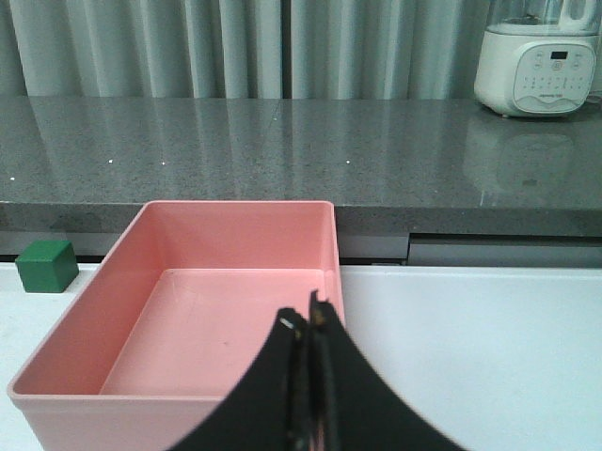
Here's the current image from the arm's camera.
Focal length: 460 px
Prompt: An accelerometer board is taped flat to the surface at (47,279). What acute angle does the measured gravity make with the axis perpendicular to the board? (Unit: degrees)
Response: 88

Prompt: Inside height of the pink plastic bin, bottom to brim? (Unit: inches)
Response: 3.9

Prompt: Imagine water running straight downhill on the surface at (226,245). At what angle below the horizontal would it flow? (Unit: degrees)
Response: 90

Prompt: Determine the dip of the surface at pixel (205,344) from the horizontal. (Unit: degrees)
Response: 1

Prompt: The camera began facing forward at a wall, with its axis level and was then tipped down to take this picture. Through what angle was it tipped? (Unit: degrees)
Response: 29

